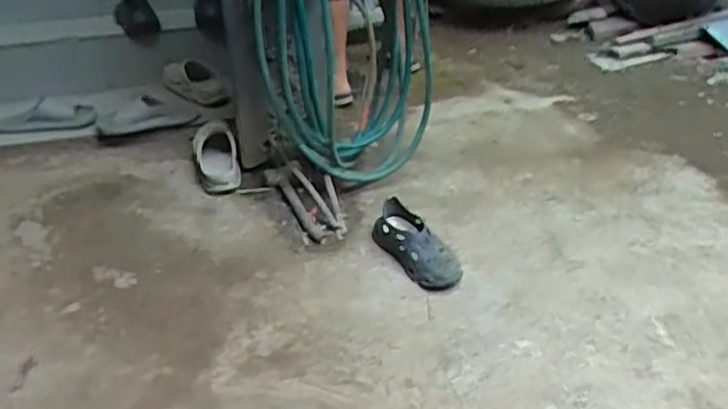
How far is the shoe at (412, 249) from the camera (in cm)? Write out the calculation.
Opposite edges: (383, 203), (459, 281)
Actual size across the line of sight ≈ 24.3 cm
Apparent size = sqrt((459 - 383)^2 + (281 - 203)^2) = 109 px
Focal length ≈ 660 px
Depth = focal length * actual size / apparent size = 660 * 24.3 / 109 = 147.1 cm
